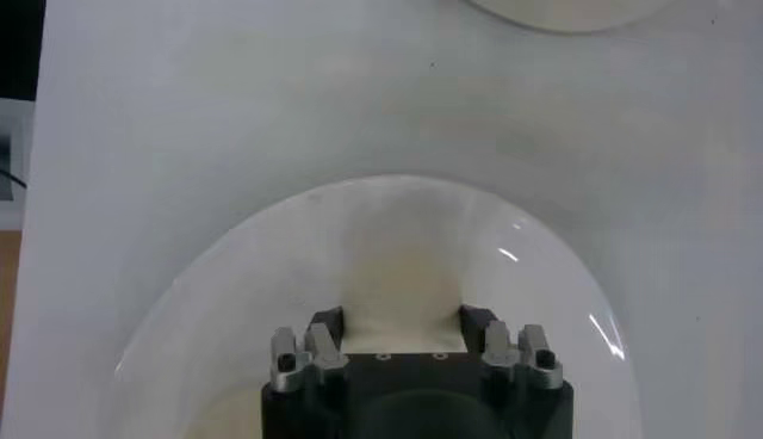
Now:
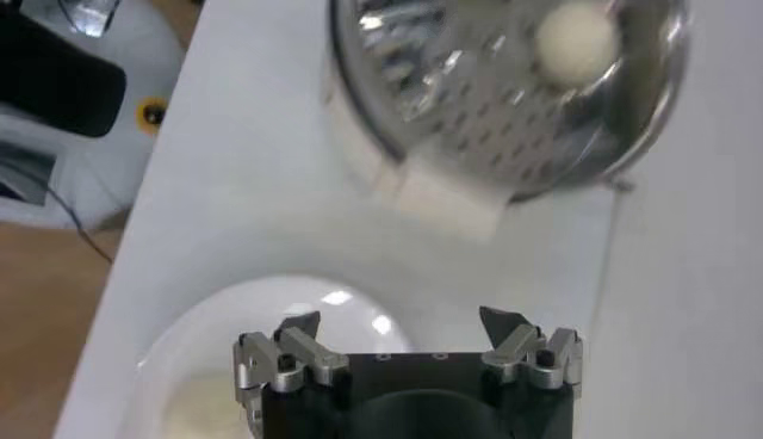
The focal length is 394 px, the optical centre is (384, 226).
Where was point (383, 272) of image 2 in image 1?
[514, 161]
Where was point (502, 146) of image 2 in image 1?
out of view
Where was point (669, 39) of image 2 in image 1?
out of view
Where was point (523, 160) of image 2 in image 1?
out of view
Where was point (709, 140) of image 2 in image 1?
out of view
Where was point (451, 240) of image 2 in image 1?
[615, 89]
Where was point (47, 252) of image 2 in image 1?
hidden
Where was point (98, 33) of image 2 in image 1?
out of view
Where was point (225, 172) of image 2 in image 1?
[199, 17]
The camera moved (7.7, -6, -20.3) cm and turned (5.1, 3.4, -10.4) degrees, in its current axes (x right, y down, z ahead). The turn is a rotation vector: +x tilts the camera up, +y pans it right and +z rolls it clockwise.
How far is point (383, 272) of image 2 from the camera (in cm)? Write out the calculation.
Same point in image 1: (514, 161)
Lens distortion: small
Corrected for the turn = (514, 161) rotated by (-5.1, -3.4, 10.4) degrees = (494, 219)
Shift in x = 494 - 383 = 111 px
Pixels from centre = 494 - 384 = 110 px
Depth = (focal length * move right - pixels from centre * move ahead) / shift = (394 * 7.7 - 110 * (-20.3)) / 111 = (3033.8 - (-2233)) / 111 = 5266.8 / 111 = 47.4 cm
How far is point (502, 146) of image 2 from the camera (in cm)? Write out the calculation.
Same point in image 1: out of view, so can't triangulate
Depth by eye ~ 35.7 cm
